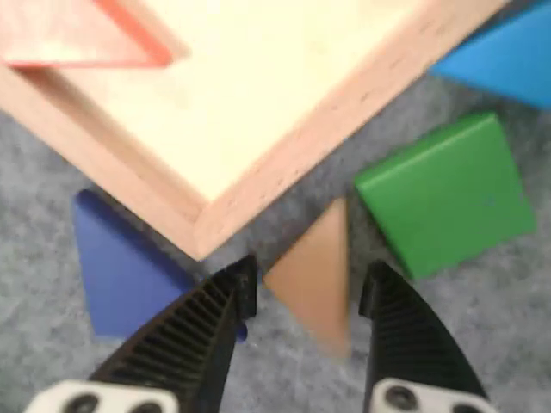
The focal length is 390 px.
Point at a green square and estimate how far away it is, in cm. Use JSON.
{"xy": [447, 202], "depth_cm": 9.6}
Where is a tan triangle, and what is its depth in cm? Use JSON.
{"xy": [314, 276], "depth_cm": 10.7}
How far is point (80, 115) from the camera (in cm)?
9.7
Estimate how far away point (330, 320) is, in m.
0.113
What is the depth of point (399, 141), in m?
0.100
